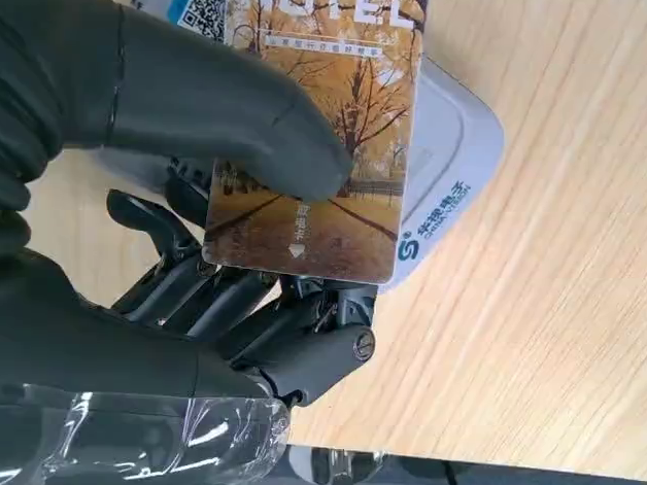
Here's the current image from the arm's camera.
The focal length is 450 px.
Kindly provide the distance between the white sensor seen at (460, 150) and the spot at (388, 392). Answer in centimeters. Tell me briefly.
Answer:
Close to 14.1cm.
Kindly provide the distance between the spot at (417, 320) and the spot at (483, 450). Answer in centimeters. Tell me briefly.
Answer:
Close to 11.5cm.
Kindly provide the distance between the spot at (645, 212) and the spot at (446, 305). Answer in centimeters. Tell me briefly.
Answer:
Close to 9.8cm.
